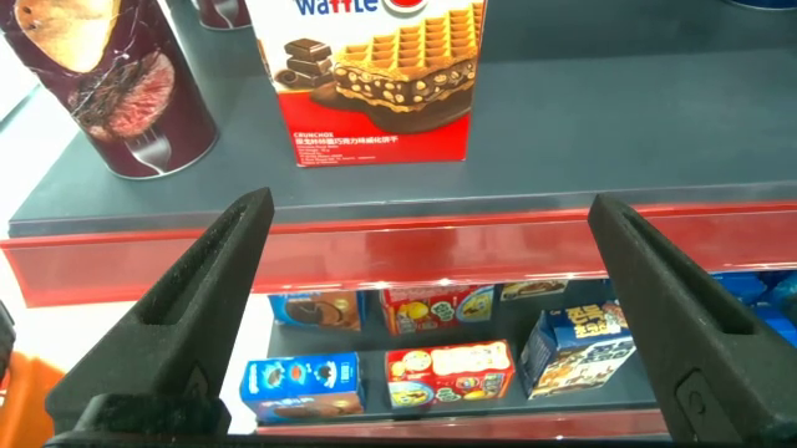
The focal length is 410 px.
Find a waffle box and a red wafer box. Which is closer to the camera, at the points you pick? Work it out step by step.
Waffle box: pixel (371, 60), depth ≈ 18.6 cm
Red wafer box: pixel (450, 373), depth ≈ 46.1 cm
Compare the depths: 18.6 < 46.1
Closer: waffle box
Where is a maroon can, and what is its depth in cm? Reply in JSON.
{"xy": [97, 47], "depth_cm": 17.9}
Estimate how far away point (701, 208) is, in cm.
20.7
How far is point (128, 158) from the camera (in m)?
0.222
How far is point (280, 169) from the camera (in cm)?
23.1
